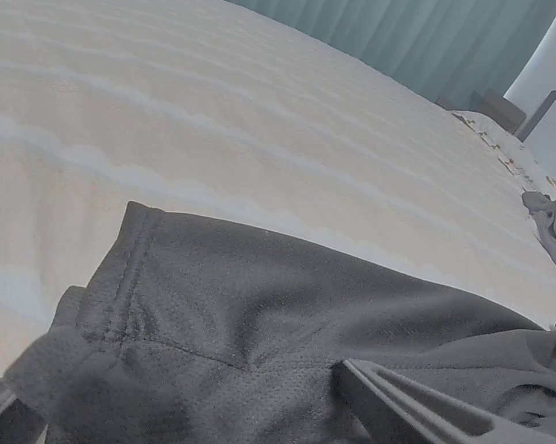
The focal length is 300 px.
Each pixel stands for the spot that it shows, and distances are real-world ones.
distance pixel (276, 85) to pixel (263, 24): 56.2 cm
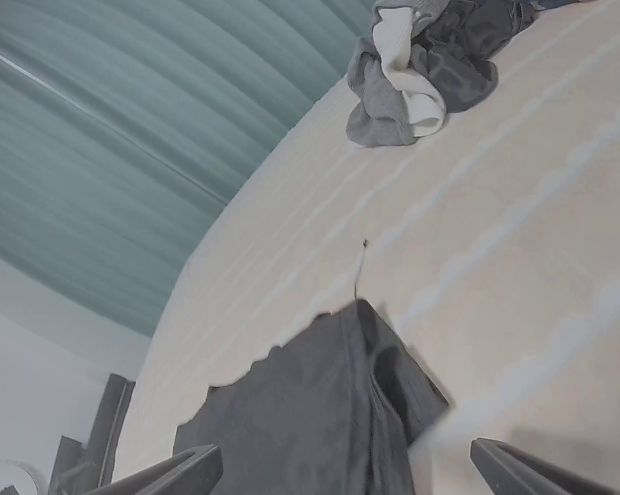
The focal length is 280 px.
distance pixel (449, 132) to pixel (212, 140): 154.6 cm
